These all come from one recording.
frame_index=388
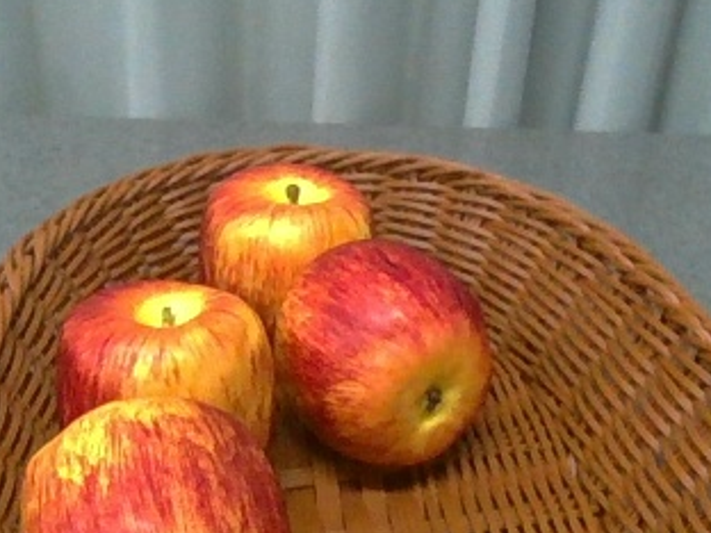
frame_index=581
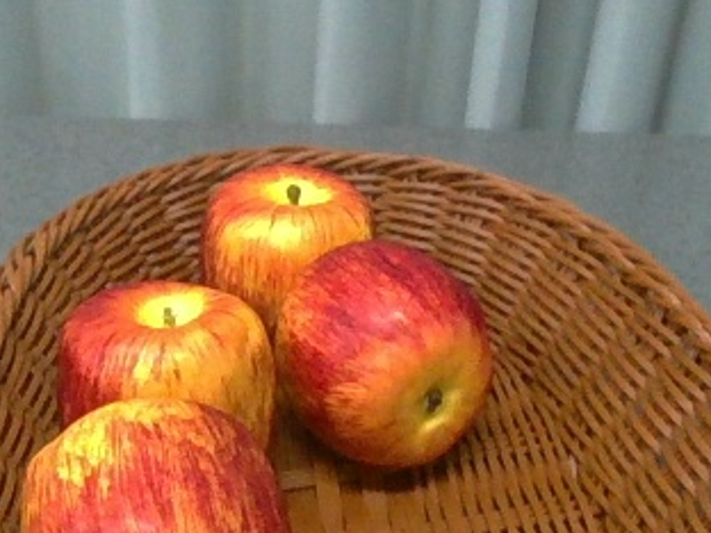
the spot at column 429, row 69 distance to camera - 68.3 cm
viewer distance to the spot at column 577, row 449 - 32.6 cm
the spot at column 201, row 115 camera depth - 67.5 cm
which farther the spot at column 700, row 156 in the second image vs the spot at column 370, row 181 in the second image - The spot at column 700, row 156 in the second image
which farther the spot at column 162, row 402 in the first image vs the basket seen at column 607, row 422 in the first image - The basket seen at column 607, row 422 in the first image
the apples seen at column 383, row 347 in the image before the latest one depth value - 27.8 cm
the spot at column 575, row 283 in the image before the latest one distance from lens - 35.9 cm
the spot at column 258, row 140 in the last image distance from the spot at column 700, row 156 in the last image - 30.1 cm
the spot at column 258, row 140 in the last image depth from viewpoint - 63.6 cm
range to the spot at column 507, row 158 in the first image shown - 62.3 cm
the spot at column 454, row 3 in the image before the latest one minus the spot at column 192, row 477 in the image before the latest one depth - 45.5 cm
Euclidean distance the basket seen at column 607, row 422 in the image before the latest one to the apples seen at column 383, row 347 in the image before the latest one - 9.1 cm
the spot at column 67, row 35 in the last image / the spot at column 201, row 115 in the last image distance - 11.4 cm
